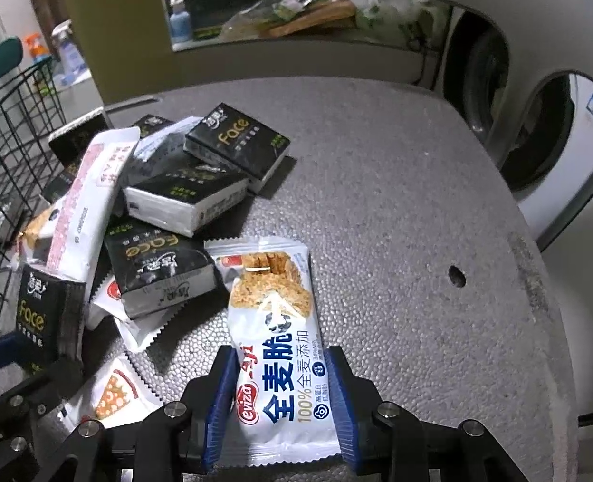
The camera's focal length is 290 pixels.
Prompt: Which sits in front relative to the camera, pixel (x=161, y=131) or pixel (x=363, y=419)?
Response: pixel (x=363, y=419)

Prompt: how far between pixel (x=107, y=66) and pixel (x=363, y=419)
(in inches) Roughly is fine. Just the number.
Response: 24

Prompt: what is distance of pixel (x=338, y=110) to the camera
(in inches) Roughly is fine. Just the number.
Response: 11

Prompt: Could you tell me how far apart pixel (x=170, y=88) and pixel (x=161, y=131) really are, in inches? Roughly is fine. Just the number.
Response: 25

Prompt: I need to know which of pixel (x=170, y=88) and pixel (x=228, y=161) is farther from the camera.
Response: pixel (x=170, y=88)

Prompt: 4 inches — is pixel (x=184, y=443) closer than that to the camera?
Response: yes

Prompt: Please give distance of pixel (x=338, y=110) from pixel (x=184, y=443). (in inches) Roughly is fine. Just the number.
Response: 11

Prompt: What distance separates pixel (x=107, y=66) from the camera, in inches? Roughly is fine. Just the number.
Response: 15

